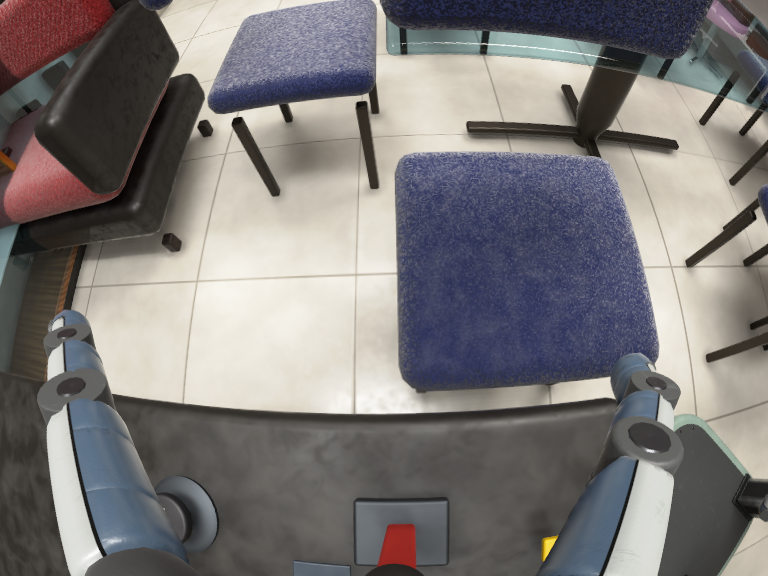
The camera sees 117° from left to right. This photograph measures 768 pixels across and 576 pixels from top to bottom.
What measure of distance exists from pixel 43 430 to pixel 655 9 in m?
1.05

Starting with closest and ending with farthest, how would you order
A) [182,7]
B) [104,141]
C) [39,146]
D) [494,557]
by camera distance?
[494,557] → [104,141] → [39,146] → [182,7]

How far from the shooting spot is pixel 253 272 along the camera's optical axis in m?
1.27

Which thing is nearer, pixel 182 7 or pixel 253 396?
pixel 253 396

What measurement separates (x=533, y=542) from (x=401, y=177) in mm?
641

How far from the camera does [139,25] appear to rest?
2.676 ft

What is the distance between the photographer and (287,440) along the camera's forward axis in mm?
351

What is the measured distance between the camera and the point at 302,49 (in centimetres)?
88.5

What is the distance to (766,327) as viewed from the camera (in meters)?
1.02

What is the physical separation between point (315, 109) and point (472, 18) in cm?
128.5

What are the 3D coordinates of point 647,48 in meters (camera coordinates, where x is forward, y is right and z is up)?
(0.385, 0.394, 0.358)

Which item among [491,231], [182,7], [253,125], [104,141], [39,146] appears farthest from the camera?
[182,7]

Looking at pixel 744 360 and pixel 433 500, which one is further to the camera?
pixel 744 360

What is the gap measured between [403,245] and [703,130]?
6.549ft

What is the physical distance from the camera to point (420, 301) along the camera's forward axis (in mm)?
613

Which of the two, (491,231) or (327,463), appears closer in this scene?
(327,463)

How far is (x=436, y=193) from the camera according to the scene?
2.236 feet

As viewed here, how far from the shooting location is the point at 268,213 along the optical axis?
4.422 feet

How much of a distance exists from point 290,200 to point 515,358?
3.494 ft

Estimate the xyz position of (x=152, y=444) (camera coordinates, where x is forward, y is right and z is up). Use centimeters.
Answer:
(35.5, -26.9, -18.2)

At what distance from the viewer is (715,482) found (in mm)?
662

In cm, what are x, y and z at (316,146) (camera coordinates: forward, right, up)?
(144.4, -27.5, 57.6)

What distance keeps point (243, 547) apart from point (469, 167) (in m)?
0.71
